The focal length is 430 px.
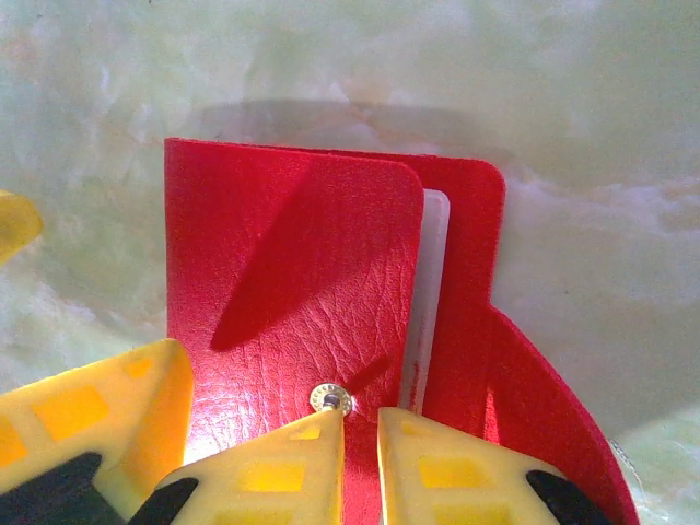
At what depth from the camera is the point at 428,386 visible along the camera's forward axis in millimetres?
93

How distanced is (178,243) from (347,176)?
4.8cm

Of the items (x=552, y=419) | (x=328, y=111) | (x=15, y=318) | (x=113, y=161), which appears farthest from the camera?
(x=15, y=318)

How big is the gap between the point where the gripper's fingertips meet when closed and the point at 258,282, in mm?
39

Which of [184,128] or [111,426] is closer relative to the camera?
[111,426]

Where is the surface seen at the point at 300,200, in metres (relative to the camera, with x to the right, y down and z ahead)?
(-0.011, -0.013, 0.087)

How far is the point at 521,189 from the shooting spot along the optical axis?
8.6 centimetres

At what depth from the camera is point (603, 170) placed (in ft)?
0.26

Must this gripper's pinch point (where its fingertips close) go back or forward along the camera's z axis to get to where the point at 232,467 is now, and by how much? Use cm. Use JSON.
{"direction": "back", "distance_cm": 2.5}

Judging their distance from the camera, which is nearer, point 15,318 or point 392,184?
point 392,184

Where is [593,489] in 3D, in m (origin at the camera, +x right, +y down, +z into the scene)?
(0.035, 0.033, 0.061)

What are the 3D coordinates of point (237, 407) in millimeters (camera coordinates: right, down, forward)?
(-29, 36, 106)

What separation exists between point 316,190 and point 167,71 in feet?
0.23

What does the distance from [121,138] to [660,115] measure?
140 millimetres

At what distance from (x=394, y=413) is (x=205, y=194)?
0.209 ft

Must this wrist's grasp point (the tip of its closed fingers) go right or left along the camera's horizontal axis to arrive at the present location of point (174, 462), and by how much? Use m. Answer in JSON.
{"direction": "left", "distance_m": 0.039}

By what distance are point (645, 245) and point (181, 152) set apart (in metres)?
0.10

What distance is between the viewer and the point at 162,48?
11.9cm

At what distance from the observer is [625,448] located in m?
0.09

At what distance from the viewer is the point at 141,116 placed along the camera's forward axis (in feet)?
0.42

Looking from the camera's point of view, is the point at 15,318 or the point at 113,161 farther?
the point at 15,318

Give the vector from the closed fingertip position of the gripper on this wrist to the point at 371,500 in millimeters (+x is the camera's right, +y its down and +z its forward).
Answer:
(3, 19, 6)

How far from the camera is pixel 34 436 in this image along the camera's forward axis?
0.07m

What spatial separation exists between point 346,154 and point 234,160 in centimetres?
2.6

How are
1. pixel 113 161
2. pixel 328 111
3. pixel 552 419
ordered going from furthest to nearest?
pixel 113 161, pixel 328 111, pixel 552 419

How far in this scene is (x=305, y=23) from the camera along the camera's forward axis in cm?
10.0

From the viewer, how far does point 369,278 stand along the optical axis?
0.278 ft
